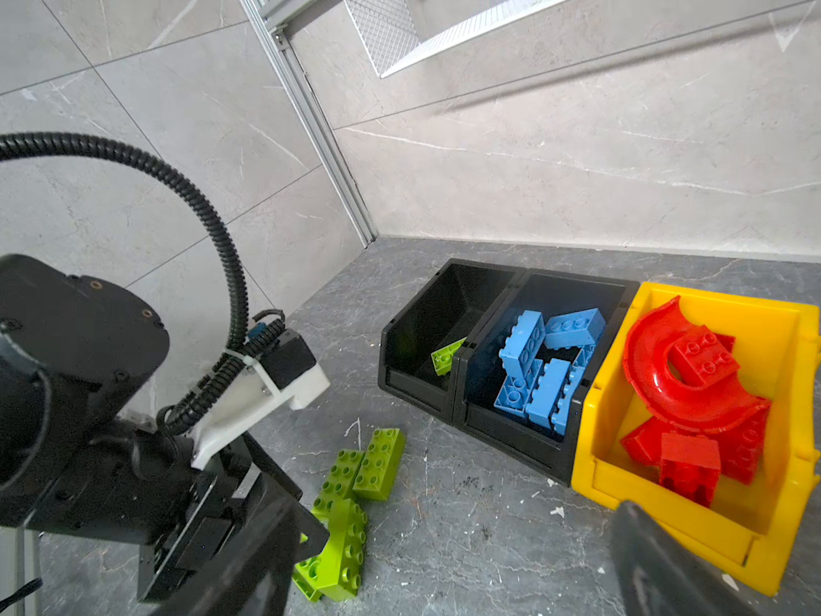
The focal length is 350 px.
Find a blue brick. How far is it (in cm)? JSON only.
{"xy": [525, 341], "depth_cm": 35.1}
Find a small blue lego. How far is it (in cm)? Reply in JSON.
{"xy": [538, 409], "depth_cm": 32.0}
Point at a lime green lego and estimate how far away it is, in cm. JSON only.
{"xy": [375, 480], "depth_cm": 34.0}
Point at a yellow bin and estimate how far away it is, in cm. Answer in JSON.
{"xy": [741, 535], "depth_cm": 20.6}
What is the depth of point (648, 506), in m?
0.235
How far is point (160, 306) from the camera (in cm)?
61.3
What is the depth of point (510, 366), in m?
0.349
